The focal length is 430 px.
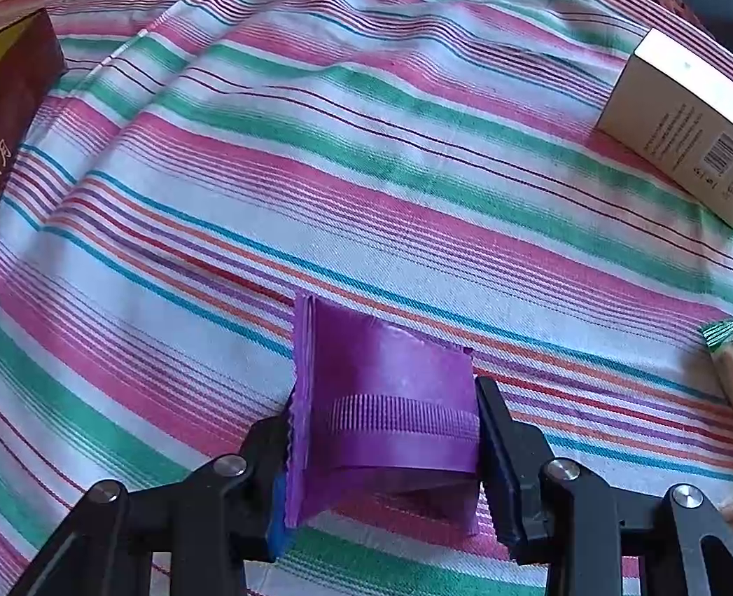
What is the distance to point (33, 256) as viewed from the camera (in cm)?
14.2

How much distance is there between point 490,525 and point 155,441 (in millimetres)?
101

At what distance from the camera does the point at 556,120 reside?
0.187 m

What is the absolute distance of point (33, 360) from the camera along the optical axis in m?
0.121

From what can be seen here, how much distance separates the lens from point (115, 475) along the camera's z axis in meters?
0.108

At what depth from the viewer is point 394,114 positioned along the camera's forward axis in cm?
18.1

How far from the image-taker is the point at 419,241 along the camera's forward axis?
0.151 meters

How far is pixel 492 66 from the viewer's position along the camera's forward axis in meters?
0.203

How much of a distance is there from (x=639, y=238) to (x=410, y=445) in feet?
0.452

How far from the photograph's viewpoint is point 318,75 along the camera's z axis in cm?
18.8

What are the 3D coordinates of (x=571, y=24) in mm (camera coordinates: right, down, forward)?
(143, -193, 234)

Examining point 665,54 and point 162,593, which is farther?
point 665,54

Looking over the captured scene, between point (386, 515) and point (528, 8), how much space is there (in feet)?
1.030

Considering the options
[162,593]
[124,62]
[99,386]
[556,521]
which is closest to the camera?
[556,521]

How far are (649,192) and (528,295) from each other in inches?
3.73

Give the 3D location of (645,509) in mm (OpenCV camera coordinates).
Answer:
(56, 44, 66)

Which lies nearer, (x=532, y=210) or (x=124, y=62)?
(x=532, y=210)

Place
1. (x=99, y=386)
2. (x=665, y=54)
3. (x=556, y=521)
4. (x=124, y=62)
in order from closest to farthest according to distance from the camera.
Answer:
(x=556, y=521) < (x=99, y=386) < (x=665, y=54) < (x=124, y=62)

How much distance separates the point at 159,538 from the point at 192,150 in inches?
6.02

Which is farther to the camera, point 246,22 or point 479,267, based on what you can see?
point 246,22

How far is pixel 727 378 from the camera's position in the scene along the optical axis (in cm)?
11.8

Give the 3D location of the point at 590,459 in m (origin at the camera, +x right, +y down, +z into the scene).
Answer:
(0.069, 0.052, 0.116)

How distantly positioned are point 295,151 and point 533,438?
137mm
